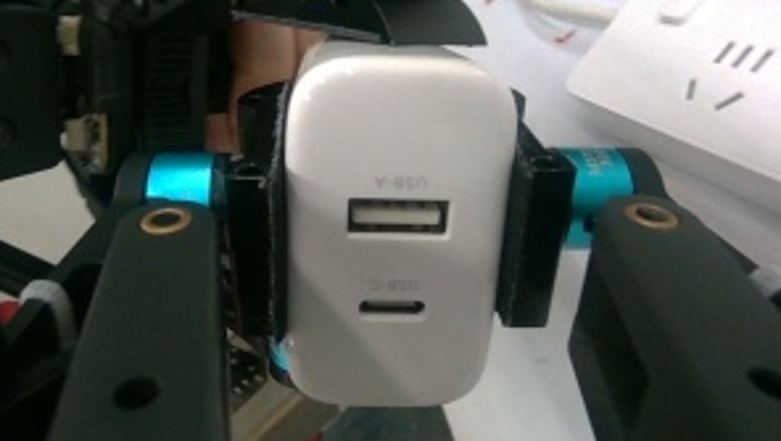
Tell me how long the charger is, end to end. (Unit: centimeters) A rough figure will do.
6
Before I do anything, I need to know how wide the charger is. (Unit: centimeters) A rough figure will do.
3
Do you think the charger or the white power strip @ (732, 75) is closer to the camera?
charger
